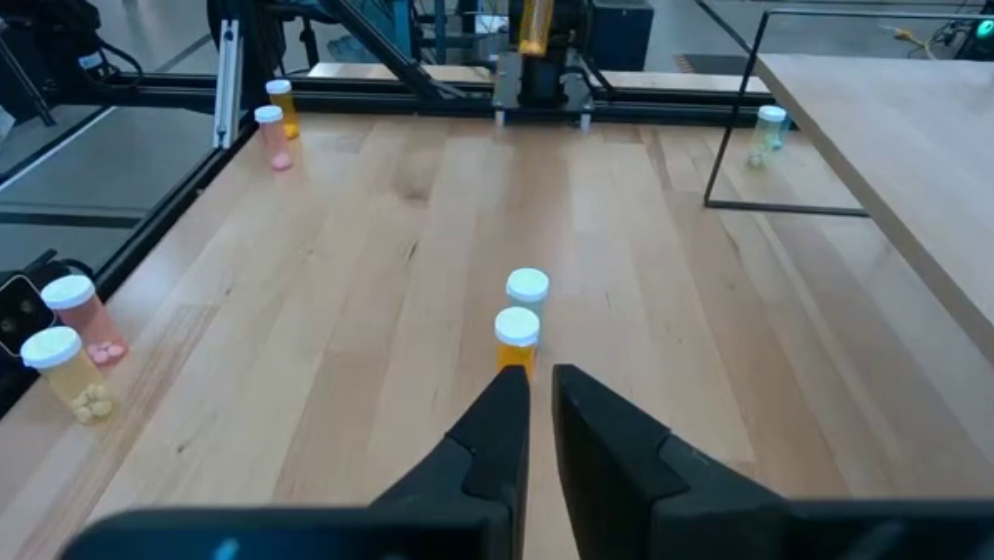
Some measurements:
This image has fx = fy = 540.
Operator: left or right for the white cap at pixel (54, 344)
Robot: Left.
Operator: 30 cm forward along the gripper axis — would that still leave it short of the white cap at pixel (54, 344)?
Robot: No.
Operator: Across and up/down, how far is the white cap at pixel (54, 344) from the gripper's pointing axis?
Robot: 26.4 cm to the left, then 7.5 cm down.
